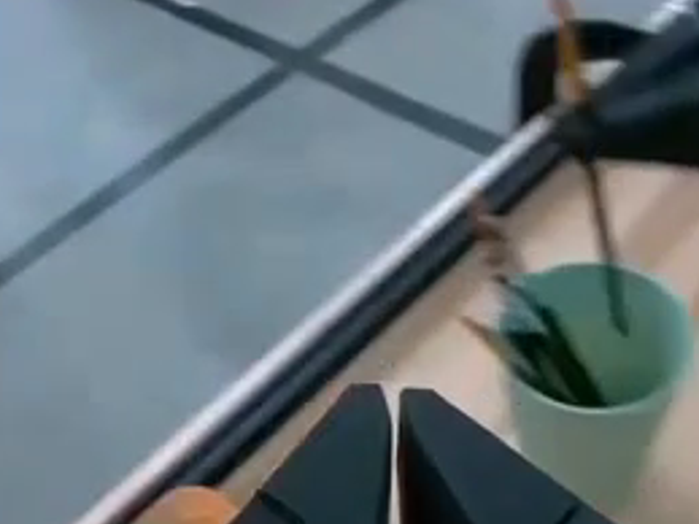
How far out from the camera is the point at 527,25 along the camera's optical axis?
229.9 cm

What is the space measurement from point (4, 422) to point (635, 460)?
4.801 ft

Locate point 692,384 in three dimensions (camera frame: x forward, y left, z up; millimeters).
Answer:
(466, -180, -65)

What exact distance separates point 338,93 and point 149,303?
2.539 feet

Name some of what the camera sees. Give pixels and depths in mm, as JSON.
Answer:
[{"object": "cup", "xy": [603, 349], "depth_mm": 412}]

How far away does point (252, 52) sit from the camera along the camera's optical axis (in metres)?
2.39

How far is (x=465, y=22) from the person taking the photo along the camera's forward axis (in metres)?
2.35

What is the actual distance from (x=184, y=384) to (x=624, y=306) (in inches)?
51.65

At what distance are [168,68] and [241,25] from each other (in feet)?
0.84

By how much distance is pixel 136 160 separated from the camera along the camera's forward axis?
2128 mm

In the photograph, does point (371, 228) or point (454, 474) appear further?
point (371, 228)

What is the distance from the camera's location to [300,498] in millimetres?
74

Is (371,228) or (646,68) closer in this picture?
(646,68)

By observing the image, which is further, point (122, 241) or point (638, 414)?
point (122, 241)

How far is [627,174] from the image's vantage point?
586 mm

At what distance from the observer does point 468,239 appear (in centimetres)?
55.2

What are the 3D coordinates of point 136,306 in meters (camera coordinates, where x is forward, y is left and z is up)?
(1.781, 0.440, -0.092)

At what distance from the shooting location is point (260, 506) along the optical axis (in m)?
0.07
